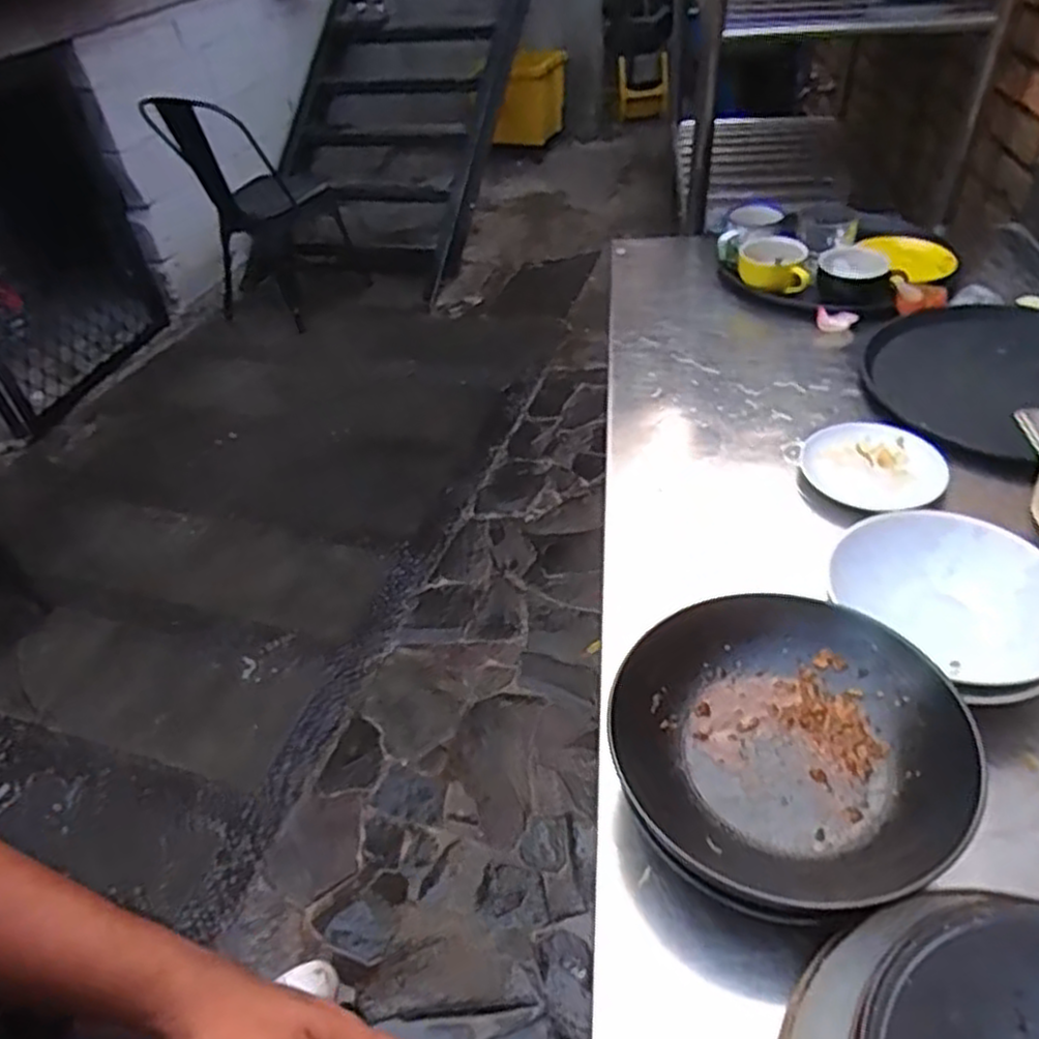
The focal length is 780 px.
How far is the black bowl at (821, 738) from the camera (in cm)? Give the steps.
Edges: (610, 757), (984, 757)
Physical span ~ 26.8 cm
Apparent span = 984 - 610 = 374 px
Depth = focal length * physical span / apparent span = 780 * 26.8 / 374 = 55.9 cm
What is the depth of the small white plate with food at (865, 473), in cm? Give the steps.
Edges: (800, 451), (949, 484)
Physical span ~ 16.6 cm
Apparent span = sqrt((949 - 800)**2 + (484 - 451)**2) = 153 px
Depth = focal length * physical span / apparent span = 780 * 16.6 / 153 = 84.6 cm
